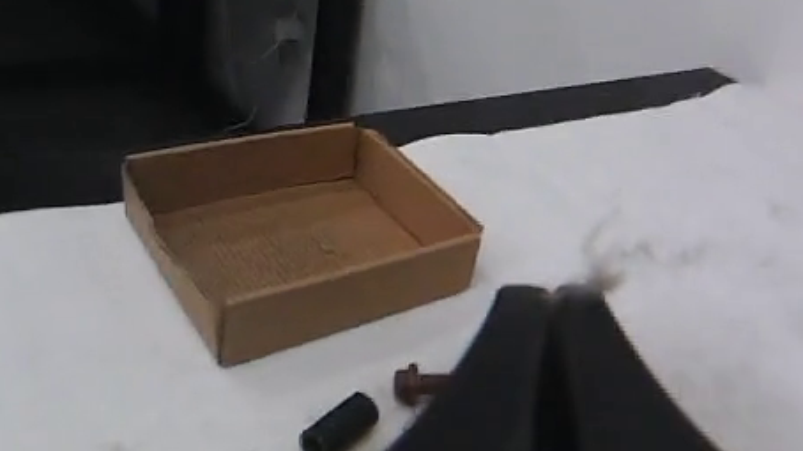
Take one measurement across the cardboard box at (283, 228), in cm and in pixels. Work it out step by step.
Physical size ≈ 16.5 cm
Endpoints: (160, 268), (431, 181)
Size in pixels = √((431 - 160)² + (268 - 181)²) = 285 px
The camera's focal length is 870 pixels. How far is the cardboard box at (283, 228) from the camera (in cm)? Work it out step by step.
Depth = focal length × physical size / size in pixels = 870 × 16.5 / 285 = 50.4 cm
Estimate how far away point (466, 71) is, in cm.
134.9
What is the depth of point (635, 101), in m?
0.828
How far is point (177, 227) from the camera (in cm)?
51.2
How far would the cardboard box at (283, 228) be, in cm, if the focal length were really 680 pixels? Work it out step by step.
Depth = focal length × physical size / size in pixels = 680 × 16.5 / 285 = 39.4 cm
